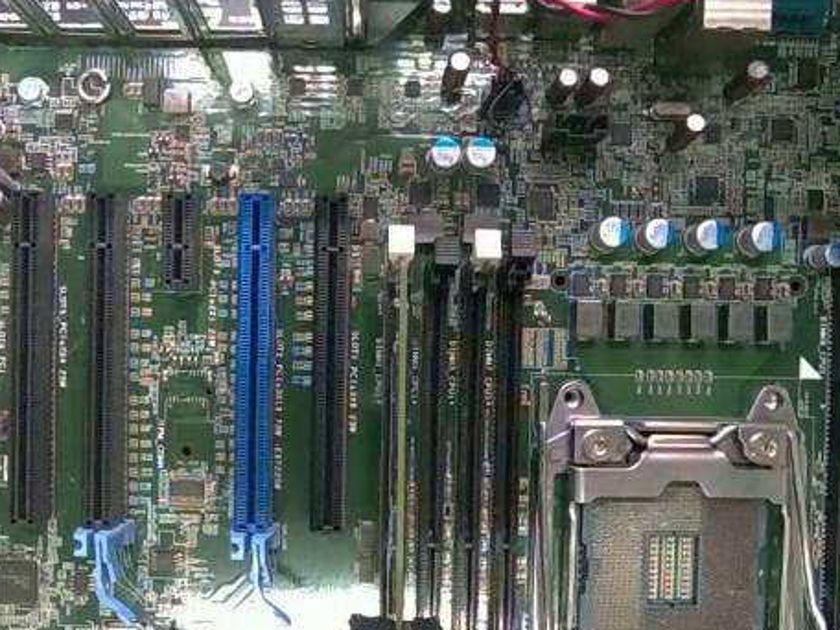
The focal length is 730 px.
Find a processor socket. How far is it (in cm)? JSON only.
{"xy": [676, 606], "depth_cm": 20.0}
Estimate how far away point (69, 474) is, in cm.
20.2
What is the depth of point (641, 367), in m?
0.20
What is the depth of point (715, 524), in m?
0.20
